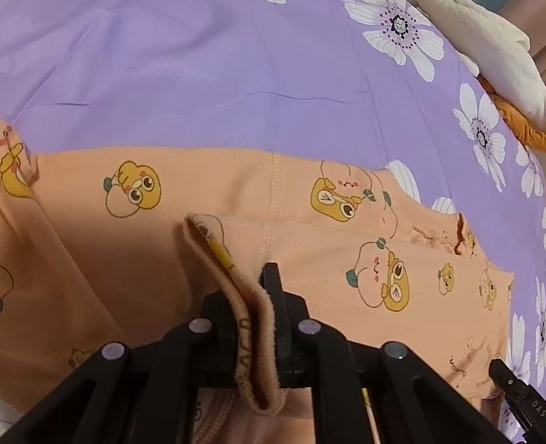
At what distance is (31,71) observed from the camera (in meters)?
0.094

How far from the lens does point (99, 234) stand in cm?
9.3

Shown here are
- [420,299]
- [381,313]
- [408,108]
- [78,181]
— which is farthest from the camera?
[408,108]

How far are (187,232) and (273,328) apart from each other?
5.0cm

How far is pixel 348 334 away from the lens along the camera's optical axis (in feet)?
0.429

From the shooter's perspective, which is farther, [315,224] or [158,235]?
[315,224]

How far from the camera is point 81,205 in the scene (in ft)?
0.302

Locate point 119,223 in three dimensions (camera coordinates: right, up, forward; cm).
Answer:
(-6.0, -0.1, 9.9)

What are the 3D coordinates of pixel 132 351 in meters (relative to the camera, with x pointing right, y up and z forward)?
(-0.041, -0.039, 0.070)

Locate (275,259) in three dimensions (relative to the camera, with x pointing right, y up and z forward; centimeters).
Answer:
(0.1, -1.7, 12.6)

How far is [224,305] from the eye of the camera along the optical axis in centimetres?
9.3

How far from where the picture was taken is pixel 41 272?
71 millimetres

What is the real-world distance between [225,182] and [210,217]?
0.025 metres

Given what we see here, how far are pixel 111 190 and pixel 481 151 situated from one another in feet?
1.977

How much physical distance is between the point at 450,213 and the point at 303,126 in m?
0.181

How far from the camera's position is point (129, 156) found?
0.360 feet

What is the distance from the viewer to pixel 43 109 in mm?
96

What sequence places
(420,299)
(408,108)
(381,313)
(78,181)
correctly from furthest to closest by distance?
(408,108)
(420,299)
(381,313)
(78,181)

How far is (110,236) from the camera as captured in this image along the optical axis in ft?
0.311

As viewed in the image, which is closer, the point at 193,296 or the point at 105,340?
the point at 105,340

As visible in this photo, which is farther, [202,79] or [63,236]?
[202,79]

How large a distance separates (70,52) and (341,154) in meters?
0.188

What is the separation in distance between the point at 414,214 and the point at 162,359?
0.197 m
